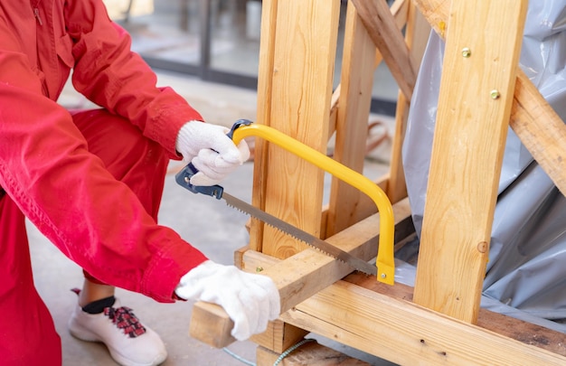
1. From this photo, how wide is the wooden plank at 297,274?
The real-world width of the wooden plank at 297,274 is close to 0.07 m.
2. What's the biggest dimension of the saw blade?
The span of the saw blade along its longest direction is 0.27 m.
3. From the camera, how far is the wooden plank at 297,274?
The wooden plank at 297,274 sits 1.65 m from the camera.
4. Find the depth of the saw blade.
The distance between the lens and the saw blade is 1.76 m.
